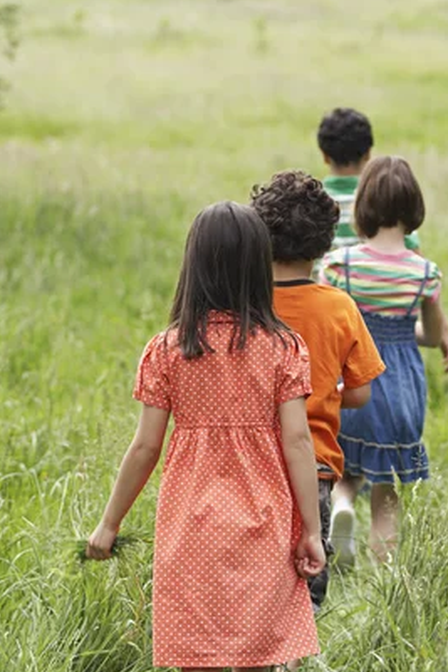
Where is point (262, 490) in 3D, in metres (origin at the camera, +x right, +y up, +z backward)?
(0.10, -0.39, -3.41)

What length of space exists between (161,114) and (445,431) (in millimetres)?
14908

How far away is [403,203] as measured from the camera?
5050 mm

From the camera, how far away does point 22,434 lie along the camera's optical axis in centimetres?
590

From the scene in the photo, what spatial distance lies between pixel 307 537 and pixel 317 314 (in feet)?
2.34

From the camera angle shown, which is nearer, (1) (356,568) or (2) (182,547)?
(2) (182,547)

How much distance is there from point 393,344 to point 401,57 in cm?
2413

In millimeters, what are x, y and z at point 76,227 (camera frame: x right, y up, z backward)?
(-1213, 896, -10920)

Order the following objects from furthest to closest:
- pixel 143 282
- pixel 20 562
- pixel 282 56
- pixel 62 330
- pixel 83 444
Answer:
pixel 282 56 → pixel 143 282 → pixel 62 330 → pixel 83 444 → pixel 20 562

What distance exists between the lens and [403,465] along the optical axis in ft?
17.1

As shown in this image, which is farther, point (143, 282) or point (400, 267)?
point (143, 282)

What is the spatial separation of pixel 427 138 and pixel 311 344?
15395 millimetres

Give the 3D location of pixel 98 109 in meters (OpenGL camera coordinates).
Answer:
(-2.00, 3.59, -20.99)

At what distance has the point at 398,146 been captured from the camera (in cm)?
1779

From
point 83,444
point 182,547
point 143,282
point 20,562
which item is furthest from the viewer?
point 143,282

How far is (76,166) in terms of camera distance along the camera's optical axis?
14.8 meters

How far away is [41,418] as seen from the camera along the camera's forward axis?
6137mm

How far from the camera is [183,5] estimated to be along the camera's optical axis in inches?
1526

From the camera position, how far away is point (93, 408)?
20.6ft

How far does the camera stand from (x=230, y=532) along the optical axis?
11.0 ft

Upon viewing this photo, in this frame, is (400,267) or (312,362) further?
(400,267)

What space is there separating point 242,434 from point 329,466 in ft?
2.11

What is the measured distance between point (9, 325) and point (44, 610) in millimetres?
4079
